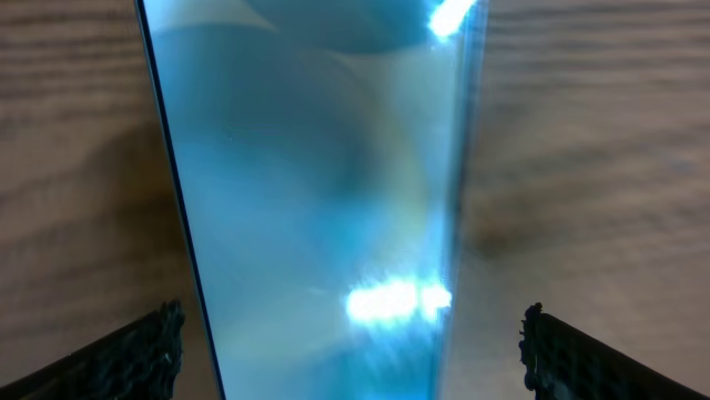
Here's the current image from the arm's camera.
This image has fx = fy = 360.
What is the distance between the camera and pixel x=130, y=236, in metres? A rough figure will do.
0.11
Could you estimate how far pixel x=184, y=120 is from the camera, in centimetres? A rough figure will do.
9
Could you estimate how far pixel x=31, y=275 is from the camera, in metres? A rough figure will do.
0.12
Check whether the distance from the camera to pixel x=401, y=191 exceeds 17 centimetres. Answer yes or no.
no
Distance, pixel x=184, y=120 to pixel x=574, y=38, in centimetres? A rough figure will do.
10
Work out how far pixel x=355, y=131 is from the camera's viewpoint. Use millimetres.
94
